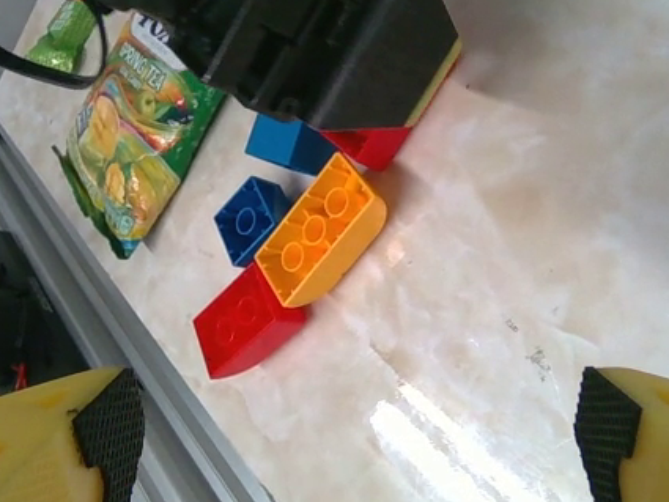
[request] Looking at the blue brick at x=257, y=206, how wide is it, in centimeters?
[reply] 4
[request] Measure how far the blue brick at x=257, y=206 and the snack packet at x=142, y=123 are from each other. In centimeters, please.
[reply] 11
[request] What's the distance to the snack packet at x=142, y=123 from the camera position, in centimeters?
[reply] 36
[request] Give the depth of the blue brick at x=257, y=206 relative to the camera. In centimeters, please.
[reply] 30
